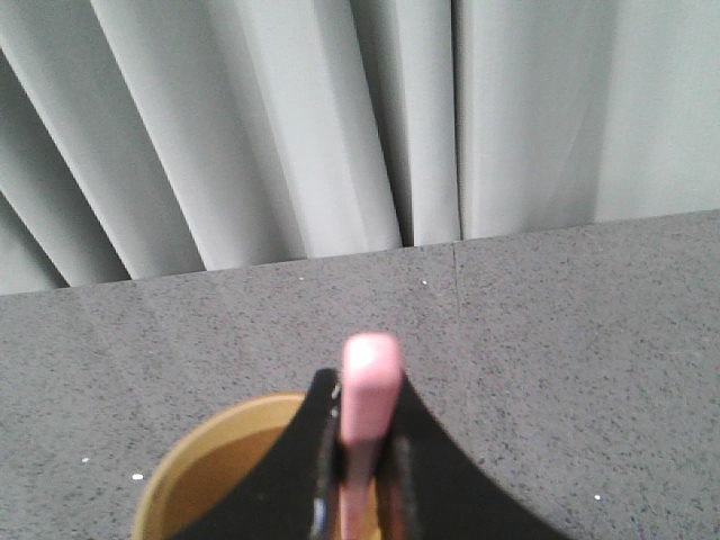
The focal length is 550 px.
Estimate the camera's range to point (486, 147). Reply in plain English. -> I'd say 42.8 centimetres.
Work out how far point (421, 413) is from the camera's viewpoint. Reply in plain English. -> Estimated at 9.2 centimetres.
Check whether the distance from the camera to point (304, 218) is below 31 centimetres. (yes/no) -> no
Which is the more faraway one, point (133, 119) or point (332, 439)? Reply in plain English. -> My answer is point (133, 119).
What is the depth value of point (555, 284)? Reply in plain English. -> About 41.0 centimetres from the camera.
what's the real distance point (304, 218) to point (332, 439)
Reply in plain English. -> About 42.7 centimetres.
